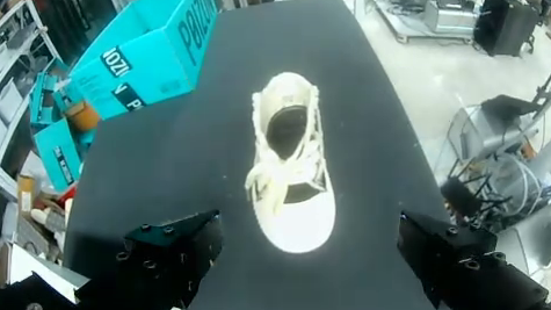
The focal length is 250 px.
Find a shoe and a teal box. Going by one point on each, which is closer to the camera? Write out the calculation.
Shoe: pixel (287, 185), depth ≈ 25.1 cm
Teal box: pixel (145, 58), depth ≈ 37.0 cm
Comparison: 25.1 < 37.0
Answer: shoe
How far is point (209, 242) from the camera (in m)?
0.086
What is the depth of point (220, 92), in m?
0.454
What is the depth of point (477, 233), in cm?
6.7
